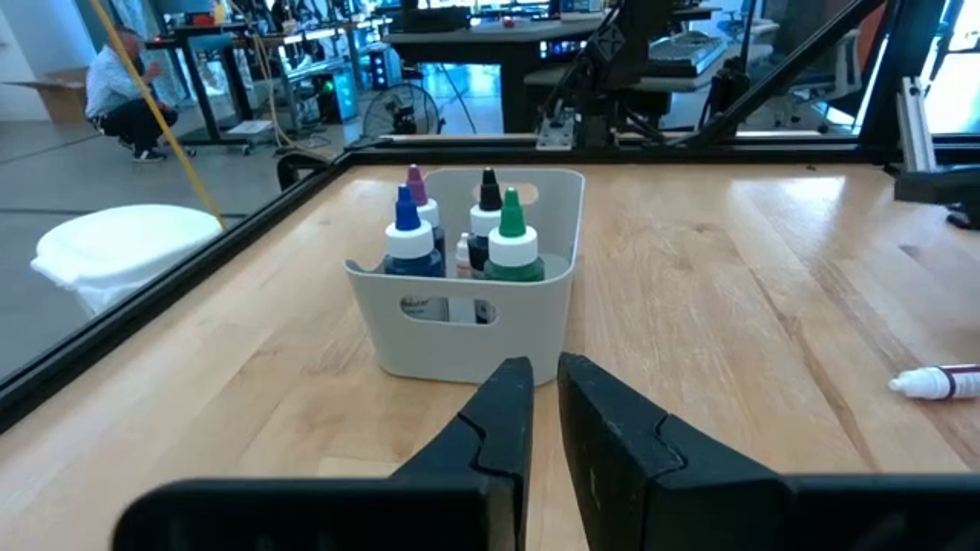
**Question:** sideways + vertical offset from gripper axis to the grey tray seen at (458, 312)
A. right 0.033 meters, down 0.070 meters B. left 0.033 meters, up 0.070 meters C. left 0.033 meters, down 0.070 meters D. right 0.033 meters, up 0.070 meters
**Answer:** C. left 0.033 meters, down 0.070 meters

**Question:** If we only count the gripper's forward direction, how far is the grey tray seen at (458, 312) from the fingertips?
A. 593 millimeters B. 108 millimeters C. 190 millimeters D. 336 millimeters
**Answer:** C. 190 millimeters

